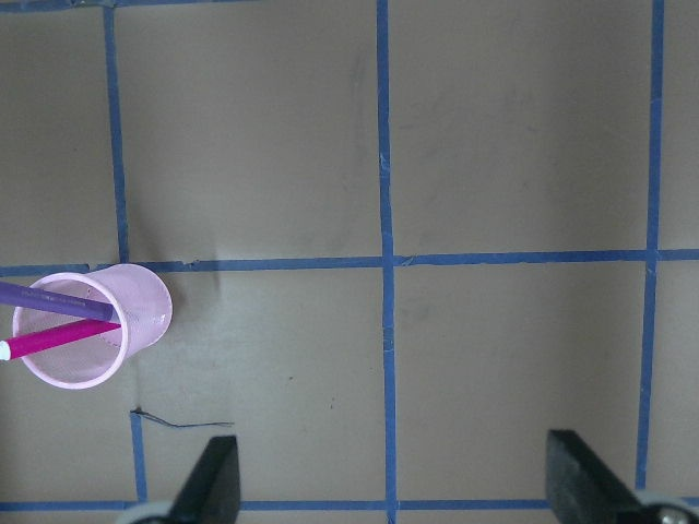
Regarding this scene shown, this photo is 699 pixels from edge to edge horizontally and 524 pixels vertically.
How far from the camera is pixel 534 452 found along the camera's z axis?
19.10 inches

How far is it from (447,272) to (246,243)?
18.8cm

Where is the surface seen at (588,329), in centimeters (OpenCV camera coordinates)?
(21.9, 6.2, 47.0)

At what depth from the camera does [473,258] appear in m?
0.47

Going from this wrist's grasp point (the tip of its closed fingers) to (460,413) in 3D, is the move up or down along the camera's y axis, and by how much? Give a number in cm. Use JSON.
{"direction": "down", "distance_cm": 8.6}

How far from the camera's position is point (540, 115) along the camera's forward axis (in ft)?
1.48

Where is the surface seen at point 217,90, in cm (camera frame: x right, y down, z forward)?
(-12.1, -15.5, 45.8)

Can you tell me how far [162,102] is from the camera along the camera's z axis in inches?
18.13

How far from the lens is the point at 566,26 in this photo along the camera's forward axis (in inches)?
17.38

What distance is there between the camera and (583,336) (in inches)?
18.55

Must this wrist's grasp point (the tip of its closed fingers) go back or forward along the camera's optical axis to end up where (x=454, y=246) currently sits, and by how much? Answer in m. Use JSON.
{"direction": "forward", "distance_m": 0.306}

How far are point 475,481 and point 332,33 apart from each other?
1.440 feet

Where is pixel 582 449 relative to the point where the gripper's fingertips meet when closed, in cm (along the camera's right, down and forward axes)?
(4.8, -0.9, -2.9)

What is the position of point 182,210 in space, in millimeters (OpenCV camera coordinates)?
(-156, -48, 471)

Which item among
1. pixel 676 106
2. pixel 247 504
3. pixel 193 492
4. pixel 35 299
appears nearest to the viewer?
pixel 193 492

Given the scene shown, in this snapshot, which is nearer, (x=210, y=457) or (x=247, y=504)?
(x=210, y=457)

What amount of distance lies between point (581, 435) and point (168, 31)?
533 millimetres

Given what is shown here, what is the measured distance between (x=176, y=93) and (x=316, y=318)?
0.792 feet

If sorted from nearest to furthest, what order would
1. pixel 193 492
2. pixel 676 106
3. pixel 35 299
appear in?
pixel 193 492, pixel 35 299, pixel 676 106

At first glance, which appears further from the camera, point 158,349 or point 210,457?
point 158,349

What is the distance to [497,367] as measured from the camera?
47.7 centimetres

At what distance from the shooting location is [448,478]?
491mm

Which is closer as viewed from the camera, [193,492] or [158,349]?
[193,492]

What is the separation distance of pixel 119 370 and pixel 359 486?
259 mm

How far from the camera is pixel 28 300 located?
377 millimetres

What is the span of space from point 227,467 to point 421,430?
383 mm

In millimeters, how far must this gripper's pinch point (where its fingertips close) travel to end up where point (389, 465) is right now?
361
